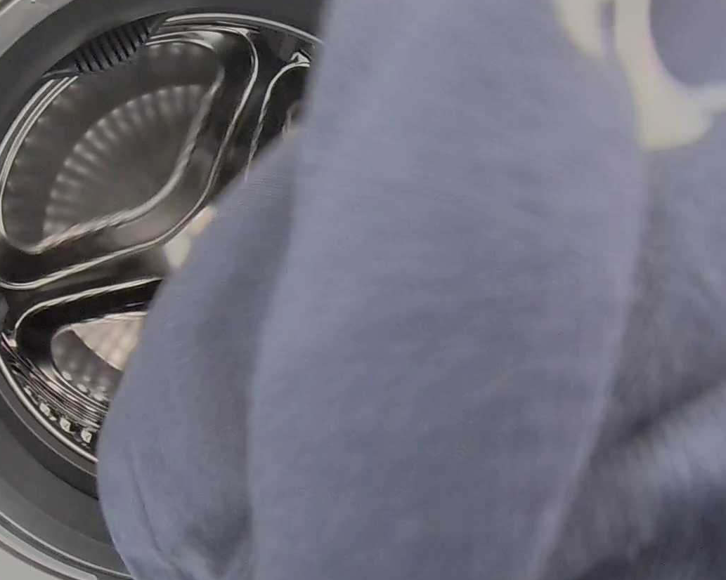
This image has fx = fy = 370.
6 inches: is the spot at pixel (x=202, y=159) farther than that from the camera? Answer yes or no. yes
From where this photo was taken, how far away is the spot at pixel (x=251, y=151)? about 15.5 inches
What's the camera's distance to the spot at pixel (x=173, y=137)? about 14.1 inches
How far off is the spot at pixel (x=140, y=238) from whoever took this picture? about 13.9 inches
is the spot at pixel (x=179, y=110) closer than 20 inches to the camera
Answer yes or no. yes
